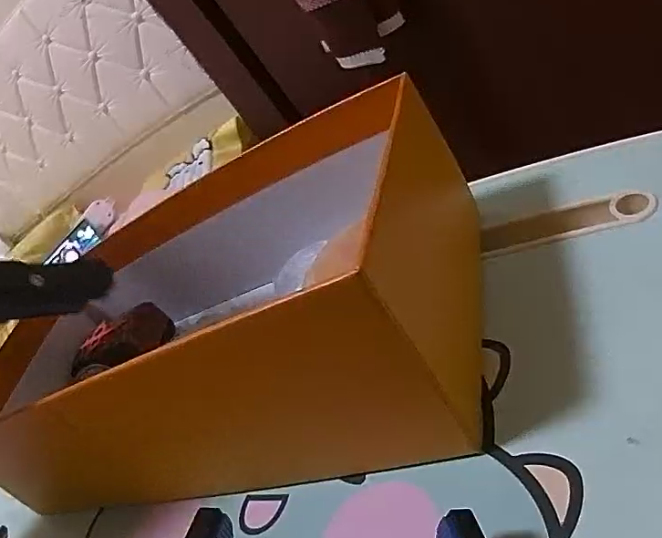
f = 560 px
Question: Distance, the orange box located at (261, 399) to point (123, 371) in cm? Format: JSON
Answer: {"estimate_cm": 4.0}

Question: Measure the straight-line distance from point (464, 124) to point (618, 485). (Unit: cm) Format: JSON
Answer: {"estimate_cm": 70.0}

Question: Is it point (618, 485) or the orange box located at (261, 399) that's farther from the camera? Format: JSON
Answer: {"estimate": "orange box located at (261, 399)"}

